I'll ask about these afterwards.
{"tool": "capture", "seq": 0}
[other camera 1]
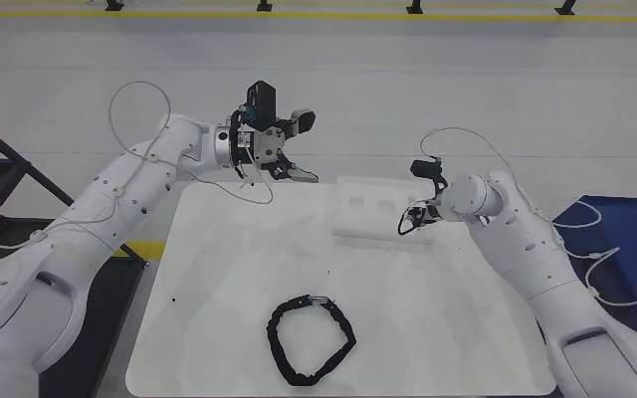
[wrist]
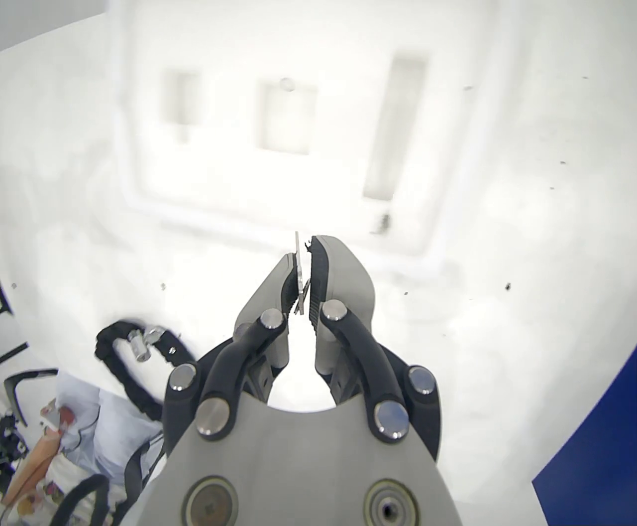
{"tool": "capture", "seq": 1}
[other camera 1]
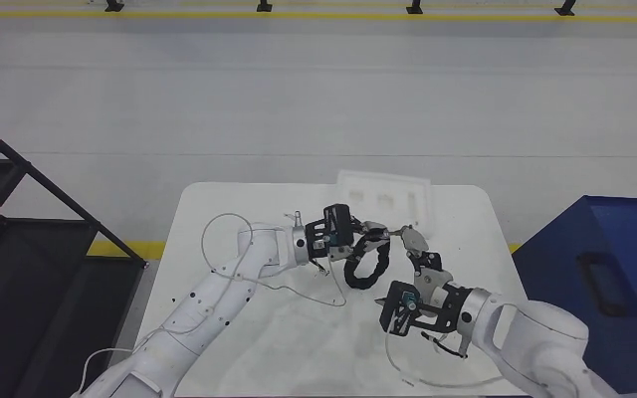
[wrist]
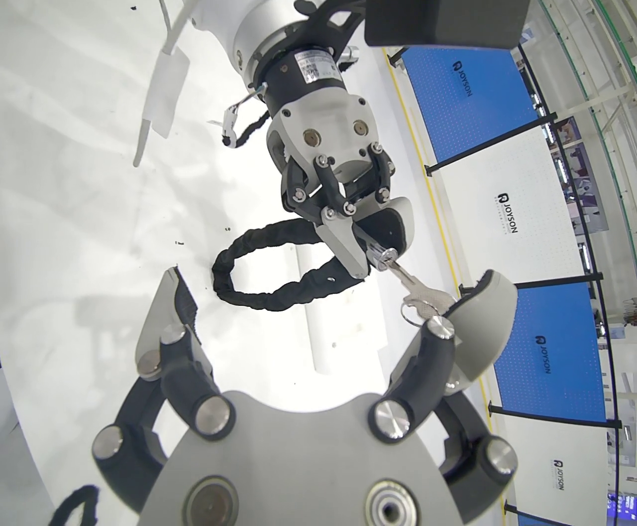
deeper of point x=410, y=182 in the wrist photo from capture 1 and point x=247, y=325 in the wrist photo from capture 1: point x=410, y=182 in the wrist photo from capture 1
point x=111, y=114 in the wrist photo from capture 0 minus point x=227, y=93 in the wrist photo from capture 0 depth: 6 cm
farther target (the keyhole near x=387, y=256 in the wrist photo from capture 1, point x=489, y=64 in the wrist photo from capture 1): point x=489, y=64 in the wrist photo from capture 1
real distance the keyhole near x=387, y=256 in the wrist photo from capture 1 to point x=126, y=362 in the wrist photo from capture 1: 34 cm
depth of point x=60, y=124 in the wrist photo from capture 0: 27 cm
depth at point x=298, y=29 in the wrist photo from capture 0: 16 cm
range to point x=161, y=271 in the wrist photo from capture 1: 33 cm
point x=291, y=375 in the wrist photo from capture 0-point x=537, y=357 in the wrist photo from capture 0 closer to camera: point x=537, y=357 in the wrist photo from capture 0
